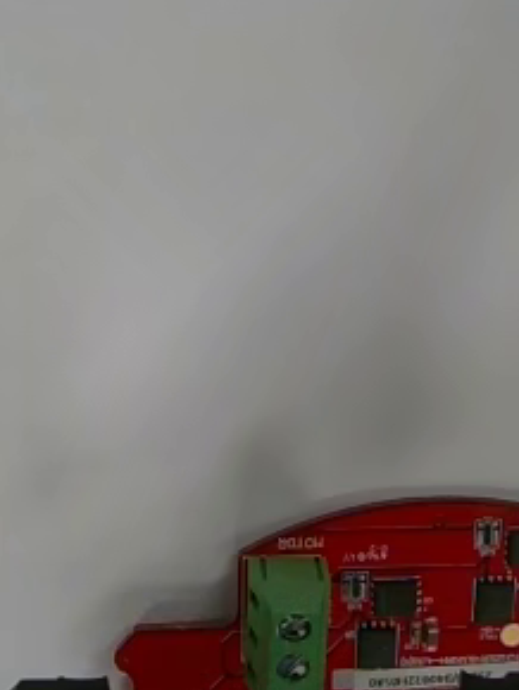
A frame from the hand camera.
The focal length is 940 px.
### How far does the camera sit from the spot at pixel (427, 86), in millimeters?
It's about 106 millimeters away.

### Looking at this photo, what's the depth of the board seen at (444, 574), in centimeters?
That's 12.8 centimeters.

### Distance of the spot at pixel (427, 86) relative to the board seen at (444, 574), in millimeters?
I get 65 millimeters.

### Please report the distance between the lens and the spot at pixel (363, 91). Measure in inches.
Maybe 4.2 inches.

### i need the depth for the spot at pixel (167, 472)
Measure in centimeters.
Looks like 12.3 centimeters.

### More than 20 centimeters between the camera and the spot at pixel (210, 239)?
no

